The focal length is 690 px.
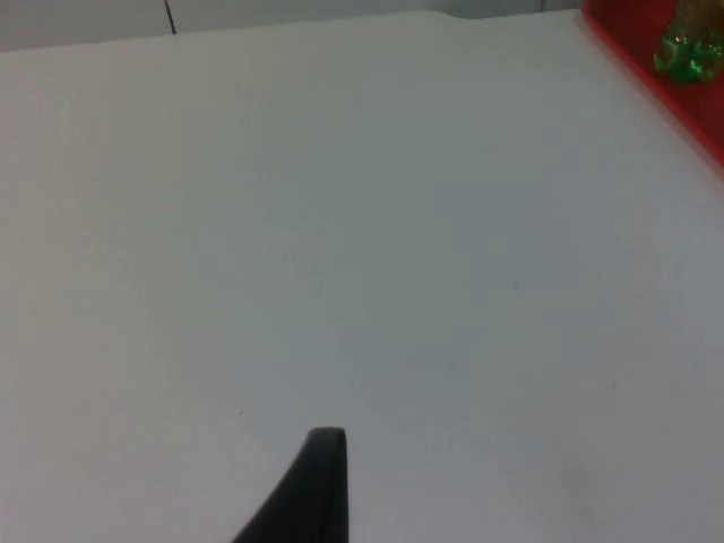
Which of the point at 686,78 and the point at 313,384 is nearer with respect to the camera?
the point at 313,384

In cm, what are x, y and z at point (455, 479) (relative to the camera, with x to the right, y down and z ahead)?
(5.3, 11.5, 41.1)

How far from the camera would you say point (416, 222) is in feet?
1.797

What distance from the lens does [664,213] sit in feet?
1.798

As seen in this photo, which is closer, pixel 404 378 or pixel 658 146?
pixel 404 378

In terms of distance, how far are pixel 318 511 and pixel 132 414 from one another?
38.7cm

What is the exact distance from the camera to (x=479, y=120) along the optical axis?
2.060ft

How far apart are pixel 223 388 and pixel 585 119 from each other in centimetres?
40.0

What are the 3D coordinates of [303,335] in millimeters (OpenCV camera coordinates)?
(-43, 36, 480)

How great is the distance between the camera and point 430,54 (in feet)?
2.290

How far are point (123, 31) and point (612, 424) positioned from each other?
0.607 metres

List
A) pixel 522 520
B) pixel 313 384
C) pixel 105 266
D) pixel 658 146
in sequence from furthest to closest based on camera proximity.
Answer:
pixel 658 146 → pixel 105 266 → pixel 313 384 → pixel 522 520

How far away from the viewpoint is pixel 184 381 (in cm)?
45.8

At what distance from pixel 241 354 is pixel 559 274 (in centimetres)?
23.6

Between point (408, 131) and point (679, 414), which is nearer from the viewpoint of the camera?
point (679, 414)

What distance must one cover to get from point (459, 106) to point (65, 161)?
353mm

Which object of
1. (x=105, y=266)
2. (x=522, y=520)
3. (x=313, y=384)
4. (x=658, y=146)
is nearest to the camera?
(x=522, y=520)

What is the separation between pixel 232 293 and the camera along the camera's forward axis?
0.505 m

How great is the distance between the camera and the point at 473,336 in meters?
0.477

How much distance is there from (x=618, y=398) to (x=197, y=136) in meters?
0.413

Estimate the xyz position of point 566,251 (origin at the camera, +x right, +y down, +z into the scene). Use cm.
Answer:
(15.0, -2.4, 52.4)

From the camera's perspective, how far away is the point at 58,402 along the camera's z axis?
1.478 feet

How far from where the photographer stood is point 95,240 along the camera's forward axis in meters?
0.543
